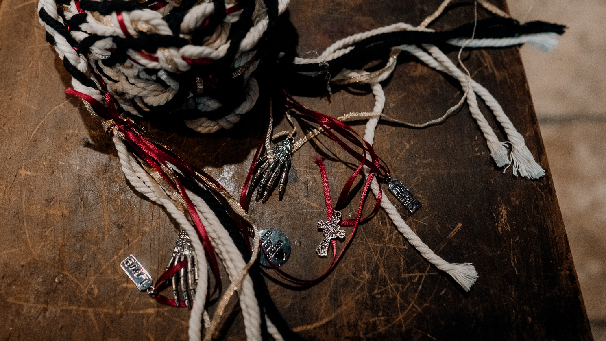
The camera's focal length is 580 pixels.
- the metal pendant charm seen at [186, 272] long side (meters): 0.035
